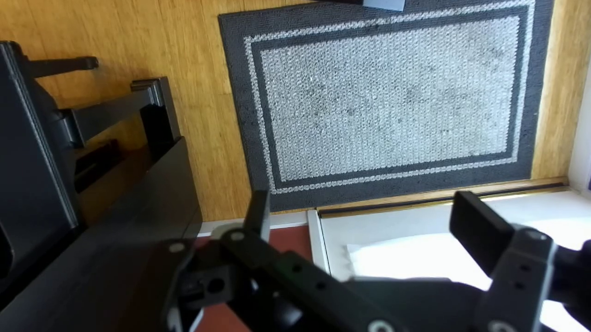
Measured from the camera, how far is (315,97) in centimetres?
132.5

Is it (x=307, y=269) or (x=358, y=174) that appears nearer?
(x=307, y=269)

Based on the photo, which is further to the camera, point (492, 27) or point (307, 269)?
point (492, 27)

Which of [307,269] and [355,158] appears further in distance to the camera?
[355,158]

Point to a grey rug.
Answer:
(392,101)

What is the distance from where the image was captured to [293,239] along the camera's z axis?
146.0 cm

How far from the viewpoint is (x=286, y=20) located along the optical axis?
122.2 centimetres

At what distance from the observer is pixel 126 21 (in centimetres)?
120.4

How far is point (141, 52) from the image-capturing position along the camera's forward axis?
124.3 centimetres

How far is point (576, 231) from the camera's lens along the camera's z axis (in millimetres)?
1383

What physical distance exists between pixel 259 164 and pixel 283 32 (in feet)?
1.739

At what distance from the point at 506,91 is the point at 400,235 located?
0.713 m

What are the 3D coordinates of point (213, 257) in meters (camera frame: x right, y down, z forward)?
(-0.028, 0.030, 0.113)

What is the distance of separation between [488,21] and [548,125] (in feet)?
1.756

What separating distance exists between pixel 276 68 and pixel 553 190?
55.87 inches

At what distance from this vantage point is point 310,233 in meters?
1.435

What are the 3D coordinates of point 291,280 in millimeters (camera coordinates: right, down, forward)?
(-1, 29, 88)

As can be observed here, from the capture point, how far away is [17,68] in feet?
1.759
